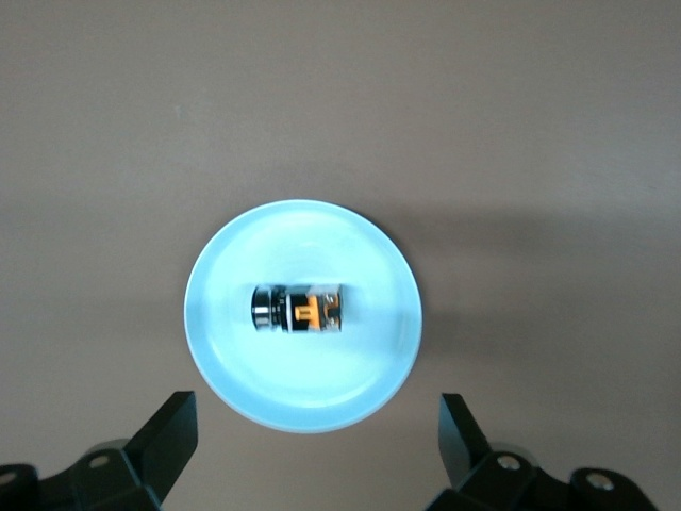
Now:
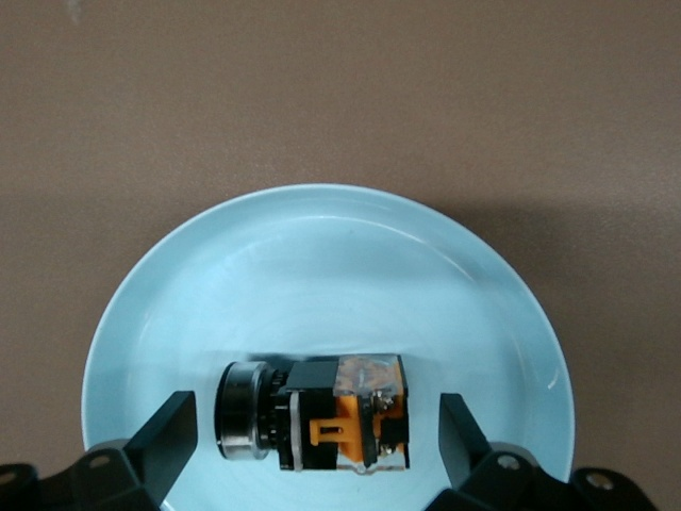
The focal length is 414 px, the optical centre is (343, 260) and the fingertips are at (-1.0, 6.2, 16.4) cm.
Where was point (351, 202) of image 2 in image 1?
[316, 208]
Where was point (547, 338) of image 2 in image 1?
[413, 284]
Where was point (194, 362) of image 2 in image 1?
[237, 288]
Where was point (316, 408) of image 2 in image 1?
[298, 302]
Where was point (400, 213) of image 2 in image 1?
[340, 214]
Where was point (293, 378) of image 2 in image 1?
[287, 290]
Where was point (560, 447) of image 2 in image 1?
[413, 335]
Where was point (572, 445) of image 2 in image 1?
[419, 338]
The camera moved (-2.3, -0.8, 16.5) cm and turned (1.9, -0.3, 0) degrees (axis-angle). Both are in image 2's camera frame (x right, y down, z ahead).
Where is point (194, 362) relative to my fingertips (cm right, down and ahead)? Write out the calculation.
In image 1: (237, 288)
Lens distortion: small
With the camera's turn undone = (237, 288) rotated by (-1.9, 0.3, 0) degrees = (239, 302)
Shift in y = 302 − 362 = -60 px
Pixels from centre = 302 − 260 = 42 px
Depth = (focal length × move down − pixels from centre × move ahead) / shift = (414 × (-0.8) − 42 × 16.5) / (-60) = (-331.2 − 693) / (-60) = -1024.2 / (-60) = 17.1 cm
Right of the camera = (x − centre x) × depth / focal length = (194 − 343) × 17.1 / 414 = -6.2 cm
Down from the camera = (y − centre y) × depth / focal length = (362 − 260) × 17.1 / 414 = 4.2 cm
Offset = (right, down, depth) − fingertips = (-6.2, 4.2, 17.1) − (-1.0, 6.2, 16.4) = (-5.2, -2.0, 0.7) cm
Is that point where the fingertips would close? no
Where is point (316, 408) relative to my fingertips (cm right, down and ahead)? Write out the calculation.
In image 1: (298, 302)
Lens distortion: small
With the camera's turn undone = (298, 302) rotated by (-1.9, 0.3, 0) degrees = (300, 316)
Shift in y = 316 − 408 = -92 px
Pixels from centre = 316 − 260 = 56 px
Depth = (focal length × move down − pixels from centre × move ahead) / shift = (414 × (-0.8) − 56 × 16.5) / (-92) = (-331.2 − 924) / (-92) = -1255.2 / (-92) = 13.6 cm
Right of the camera = (x − centre x) × depth / focal length = (316 − 343) × 13.6 / 414 = -0.9 cm
Down from the camera = (y − centre y) × depth / focal length = (408 − 260) × 13.6 / 414 = 4.9 cm
Offset = (right, down, depth) − fingertips = (-0.9, 4.9, 13.6) − (-1.0, 6.2, 16.4) = (0.1, -1.3, -2.8) cm
Is that point where the fingertips would close? maybe
